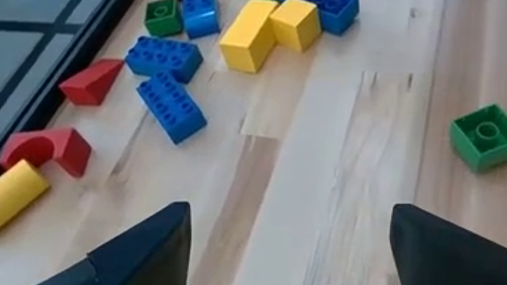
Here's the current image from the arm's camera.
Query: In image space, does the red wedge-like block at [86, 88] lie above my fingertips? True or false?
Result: true
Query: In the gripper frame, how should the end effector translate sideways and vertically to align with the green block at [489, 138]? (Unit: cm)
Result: right by 13 cm, then down by 3 cm
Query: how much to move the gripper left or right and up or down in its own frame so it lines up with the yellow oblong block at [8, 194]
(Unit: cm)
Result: left by 20 cm, then down by 9 cm
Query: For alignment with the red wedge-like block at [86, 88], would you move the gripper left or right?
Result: left
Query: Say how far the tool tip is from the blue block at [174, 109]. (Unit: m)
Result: 0.26 m
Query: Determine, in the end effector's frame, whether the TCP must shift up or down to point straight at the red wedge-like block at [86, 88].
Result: down
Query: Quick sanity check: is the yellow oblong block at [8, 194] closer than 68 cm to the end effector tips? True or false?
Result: true
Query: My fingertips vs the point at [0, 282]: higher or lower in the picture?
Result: higher
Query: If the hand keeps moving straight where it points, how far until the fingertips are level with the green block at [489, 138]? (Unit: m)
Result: 0.16 m
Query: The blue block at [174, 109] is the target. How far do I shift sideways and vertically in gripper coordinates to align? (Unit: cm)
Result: left by 7 cm, then down by 4 cm
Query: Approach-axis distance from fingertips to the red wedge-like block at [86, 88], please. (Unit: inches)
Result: 11 in
